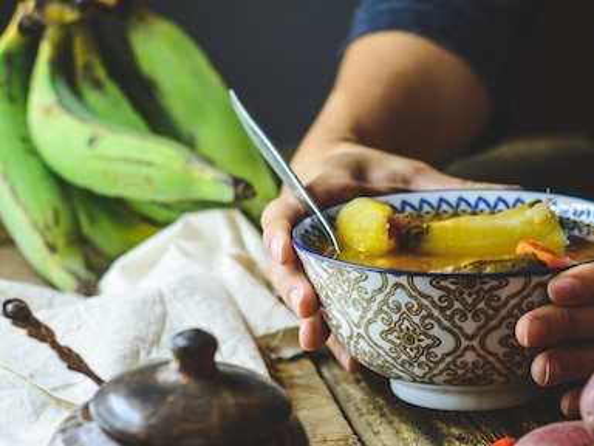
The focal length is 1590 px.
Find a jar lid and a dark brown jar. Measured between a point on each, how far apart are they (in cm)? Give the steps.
Jar lid: at (191, 401), depth ≈ 58.7 cm
Dark brown jar: at (175, 445), depth ≈ 58.1 cm
Offset across the image ≈ 1.6 cm
Depth offset = 58.7 − 58.1 = 0.6 cm
Distance = √(offset across the image² + depth offset²) = √(1.6² + 0.6²) = 1.7 cm
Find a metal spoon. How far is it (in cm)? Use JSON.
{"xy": [282, 166], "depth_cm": 81.2}
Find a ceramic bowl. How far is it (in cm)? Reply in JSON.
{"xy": [444, 310], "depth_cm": 70.0}
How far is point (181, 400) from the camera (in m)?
0.59
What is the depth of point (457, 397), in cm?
74.0
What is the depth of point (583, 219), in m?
0.81
